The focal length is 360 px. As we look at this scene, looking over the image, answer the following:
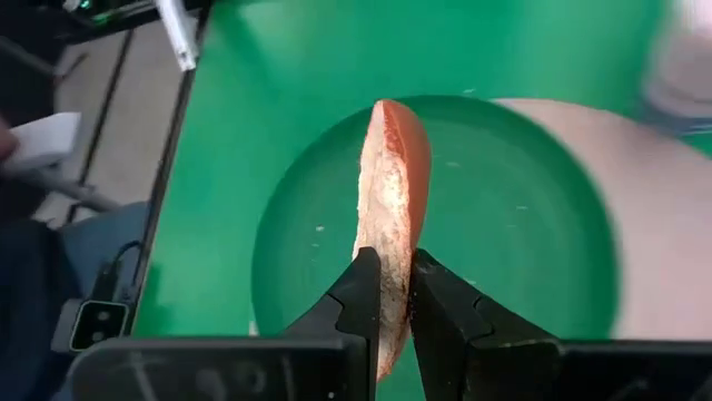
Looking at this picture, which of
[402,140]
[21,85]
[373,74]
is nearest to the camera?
[402,140]

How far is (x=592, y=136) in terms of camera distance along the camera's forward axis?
10.68 inches

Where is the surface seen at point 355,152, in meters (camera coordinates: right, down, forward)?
(-0.005, -0.042, 0.304)

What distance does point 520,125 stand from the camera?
0.26 meters

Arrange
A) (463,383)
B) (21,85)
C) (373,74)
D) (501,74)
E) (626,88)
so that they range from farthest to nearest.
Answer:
1. (21,85)
2. (373,74)
3. (501,74)
4. (626,88)
5. (463,383)

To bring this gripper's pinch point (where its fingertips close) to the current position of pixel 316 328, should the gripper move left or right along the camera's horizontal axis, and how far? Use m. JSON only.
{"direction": "left", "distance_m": 0.018}

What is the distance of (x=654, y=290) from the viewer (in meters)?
0.23

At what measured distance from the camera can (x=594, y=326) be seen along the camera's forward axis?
21.1 cm

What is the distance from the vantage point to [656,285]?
8.90 inches

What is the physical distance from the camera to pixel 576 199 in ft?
0.77

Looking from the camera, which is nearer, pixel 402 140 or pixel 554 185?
pixel 402 140

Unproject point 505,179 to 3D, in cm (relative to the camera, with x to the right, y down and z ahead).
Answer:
(10.5, -1.6, 26.4)

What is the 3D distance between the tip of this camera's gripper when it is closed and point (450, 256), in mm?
169

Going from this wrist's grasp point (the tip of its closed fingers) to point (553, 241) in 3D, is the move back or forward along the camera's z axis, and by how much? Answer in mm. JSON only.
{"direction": "forward", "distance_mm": 130}

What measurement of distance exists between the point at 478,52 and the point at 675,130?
0.16m

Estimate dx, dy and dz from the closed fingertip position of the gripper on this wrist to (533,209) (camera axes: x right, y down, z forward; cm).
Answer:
(10.9, -1.3, 14.1)

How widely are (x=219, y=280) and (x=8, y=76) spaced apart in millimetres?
2287

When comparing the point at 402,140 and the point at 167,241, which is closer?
the point at 402,140

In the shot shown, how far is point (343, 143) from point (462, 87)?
0.12 meters

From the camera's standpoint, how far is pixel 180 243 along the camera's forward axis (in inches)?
14.69

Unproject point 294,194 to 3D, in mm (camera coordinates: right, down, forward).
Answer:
(-56, -7, 303)

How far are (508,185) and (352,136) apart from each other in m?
0.13

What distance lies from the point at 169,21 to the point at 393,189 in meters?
0.48

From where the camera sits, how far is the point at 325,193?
1.006 feet

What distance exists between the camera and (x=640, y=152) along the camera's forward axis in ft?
0.84

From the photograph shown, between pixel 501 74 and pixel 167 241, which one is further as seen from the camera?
pixel 167 241

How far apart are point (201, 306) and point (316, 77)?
0.26 m
